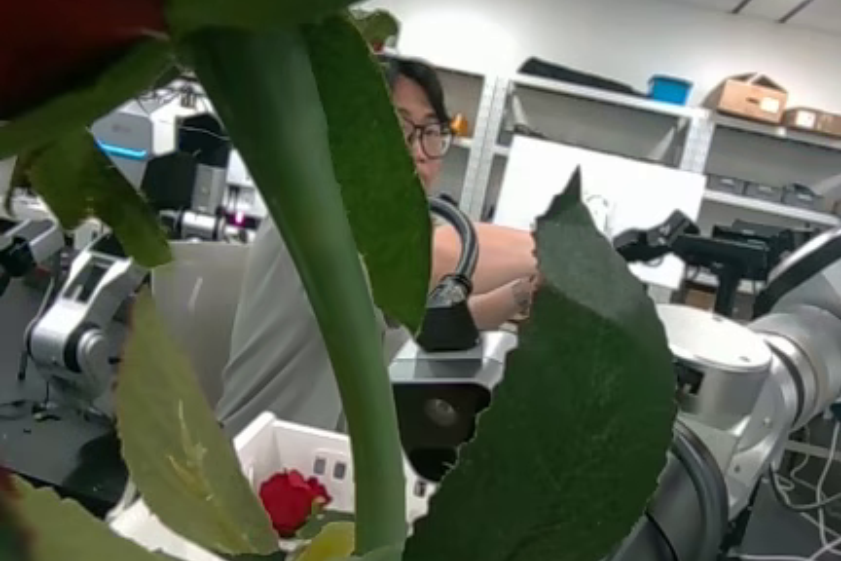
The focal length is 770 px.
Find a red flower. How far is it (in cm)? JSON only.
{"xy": [287, 501], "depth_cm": 79.5}
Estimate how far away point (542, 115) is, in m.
5.510
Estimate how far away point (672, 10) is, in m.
5.322
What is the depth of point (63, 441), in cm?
229.2
